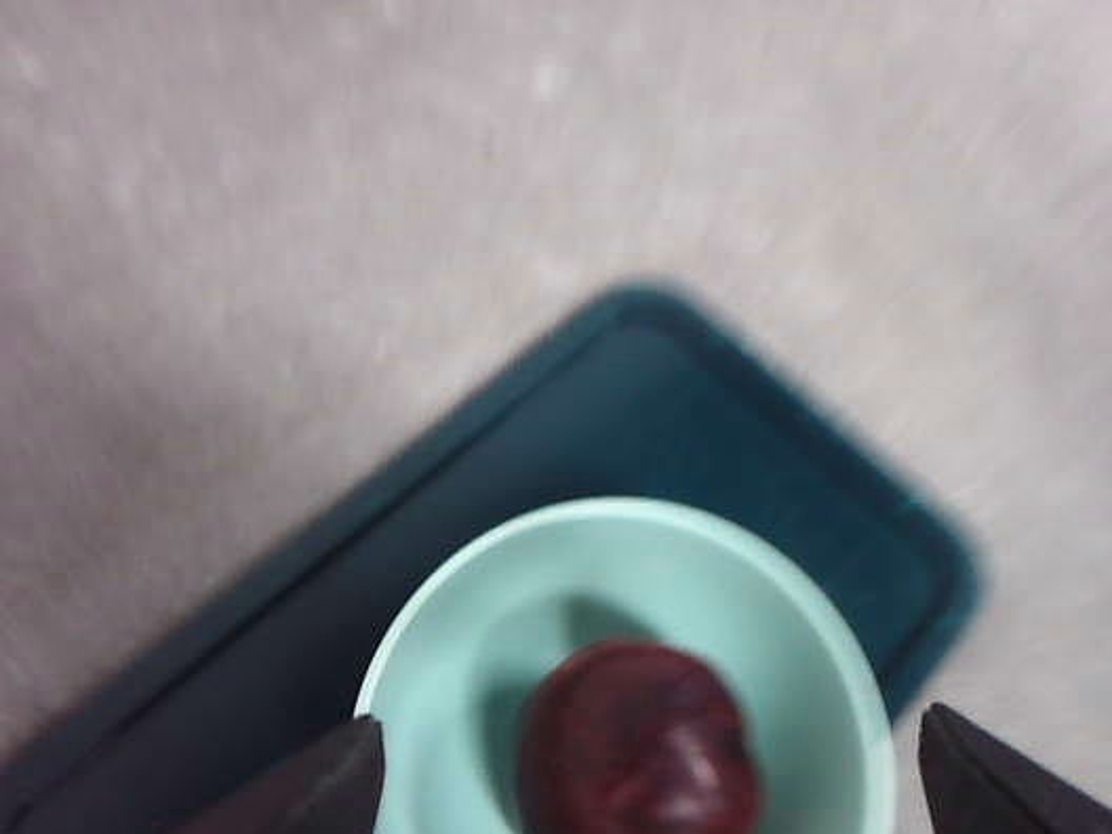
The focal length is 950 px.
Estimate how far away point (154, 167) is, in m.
0.32
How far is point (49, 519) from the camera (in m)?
0.27
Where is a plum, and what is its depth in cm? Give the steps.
Location: (634, 771)
Opposite edges: (519, 796), (747, 746)
Apparent size = sqrt((747 - 519)^2 + (796 - 746)^2) = 233 px
True size: about 5.6 cm
Depth = focal length * true size / apparent size = 950 * 5.6 / 233 = 22.8 cm
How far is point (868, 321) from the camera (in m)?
0.35
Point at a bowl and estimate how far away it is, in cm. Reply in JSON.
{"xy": [439, 634], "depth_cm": 23.6}
